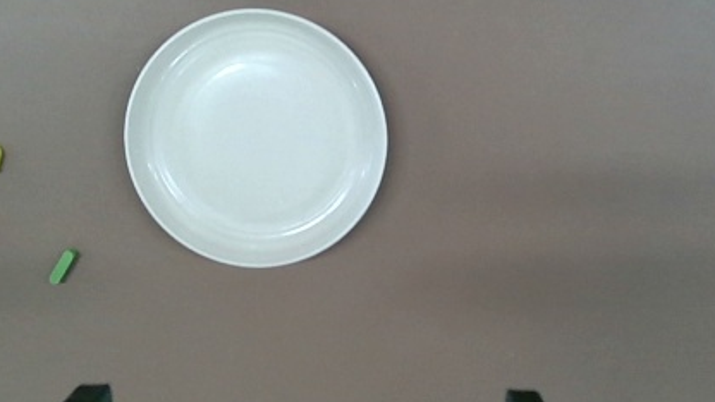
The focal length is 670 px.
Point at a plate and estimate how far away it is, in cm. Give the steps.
Location: (256, 133)
Opposite edges: (126, 138), (385, 138)
Apparent size = 385 − 126 = 259 px
True size ≈ 19.7 cm
Depth = focal length × true size / apparent size = 670 × 19.7 / 259 = 51.0 cm
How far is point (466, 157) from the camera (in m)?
0.537
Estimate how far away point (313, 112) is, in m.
0.523
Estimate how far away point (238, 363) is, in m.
0.565
